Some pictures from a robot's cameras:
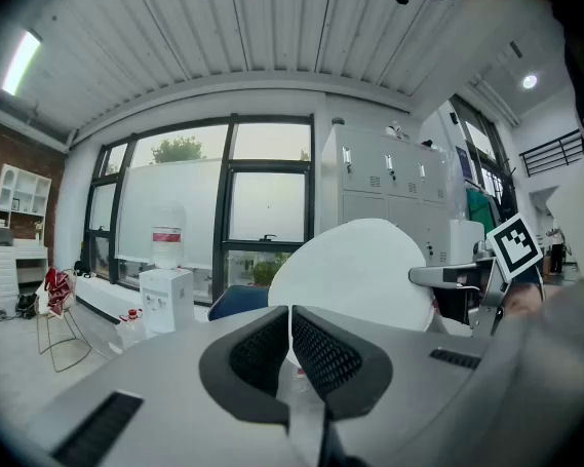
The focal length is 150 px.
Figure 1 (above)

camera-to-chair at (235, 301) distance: 919 mm
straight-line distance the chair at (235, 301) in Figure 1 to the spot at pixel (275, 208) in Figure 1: 988 mm
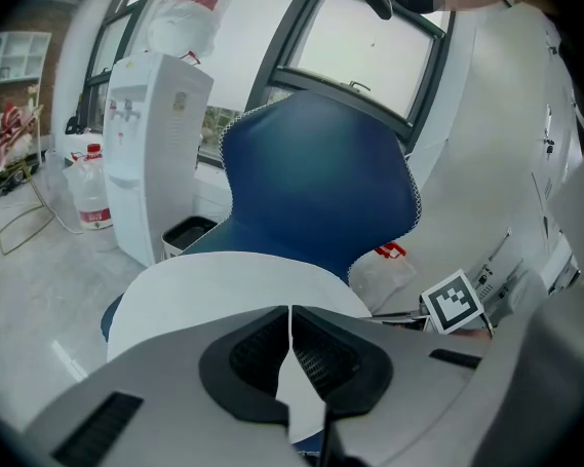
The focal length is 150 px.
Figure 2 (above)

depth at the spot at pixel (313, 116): 307 mm
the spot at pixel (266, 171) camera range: 342 mm
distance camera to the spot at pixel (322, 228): 372 mm
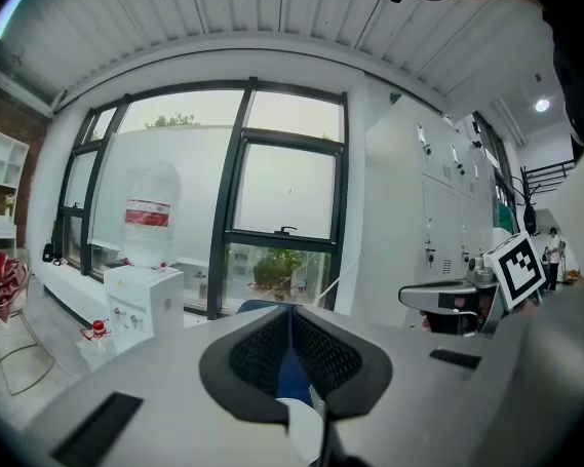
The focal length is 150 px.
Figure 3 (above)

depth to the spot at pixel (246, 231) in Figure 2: 415 mm
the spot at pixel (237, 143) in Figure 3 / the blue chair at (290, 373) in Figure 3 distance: 1506 mm
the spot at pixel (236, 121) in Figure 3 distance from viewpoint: 1119 mm
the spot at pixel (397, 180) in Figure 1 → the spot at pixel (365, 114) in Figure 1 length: 1181 mm
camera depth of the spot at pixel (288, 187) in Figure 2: 349 mm
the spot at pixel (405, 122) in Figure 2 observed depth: 688 mm
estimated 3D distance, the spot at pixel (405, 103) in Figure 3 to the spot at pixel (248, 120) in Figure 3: 1269 mm
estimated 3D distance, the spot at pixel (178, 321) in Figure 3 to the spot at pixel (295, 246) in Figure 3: 918 mm
